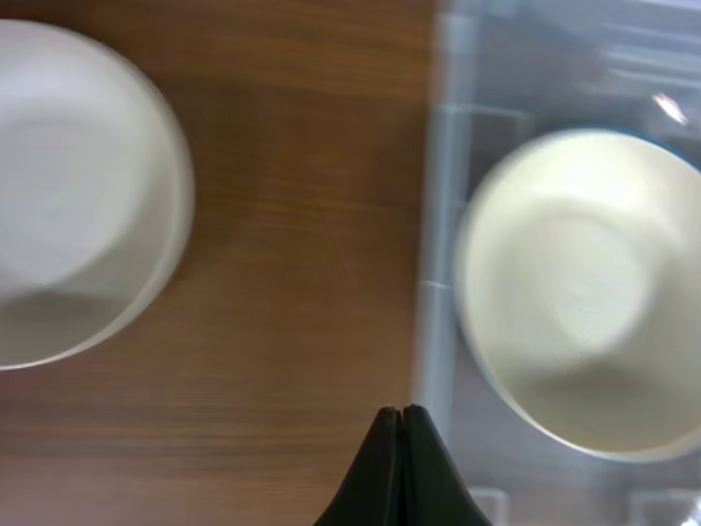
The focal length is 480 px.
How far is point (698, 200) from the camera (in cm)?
31.2
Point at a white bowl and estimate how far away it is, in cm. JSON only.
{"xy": [66, 170], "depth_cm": 31.7}
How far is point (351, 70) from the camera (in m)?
0.35
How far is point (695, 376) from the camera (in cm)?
30.7
